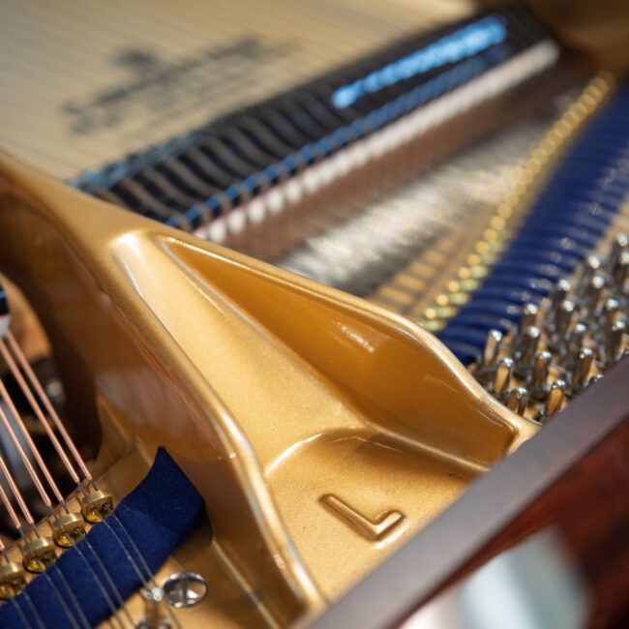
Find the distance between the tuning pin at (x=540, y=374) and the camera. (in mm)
747mm
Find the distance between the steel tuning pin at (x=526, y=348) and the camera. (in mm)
763mm
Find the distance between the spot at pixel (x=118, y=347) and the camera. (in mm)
684mm
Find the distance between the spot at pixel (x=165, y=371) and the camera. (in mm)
630mm
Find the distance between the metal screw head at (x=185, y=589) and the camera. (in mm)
606mm
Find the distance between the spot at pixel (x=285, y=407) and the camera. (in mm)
669mm
